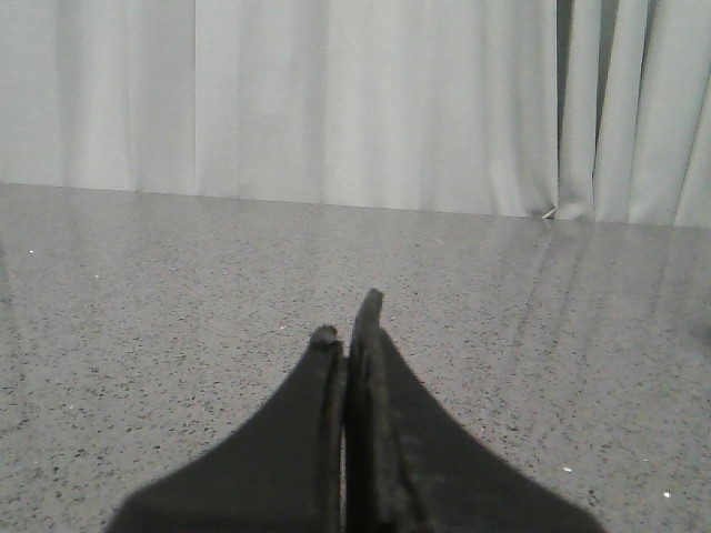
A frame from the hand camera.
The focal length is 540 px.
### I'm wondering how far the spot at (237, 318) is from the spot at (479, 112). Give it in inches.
19.5 in

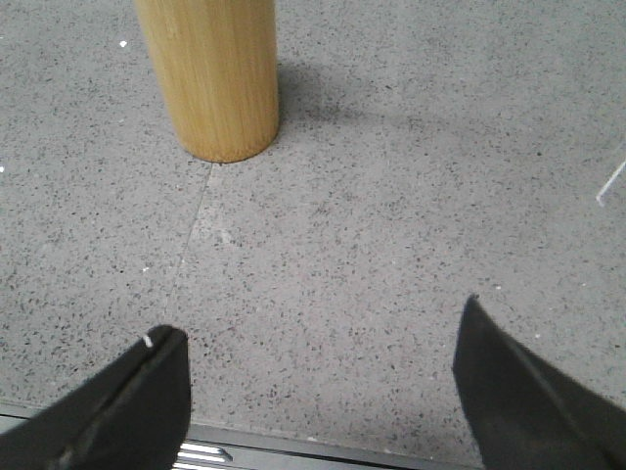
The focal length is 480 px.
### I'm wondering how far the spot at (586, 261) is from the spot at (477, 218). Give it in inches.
2.8 in

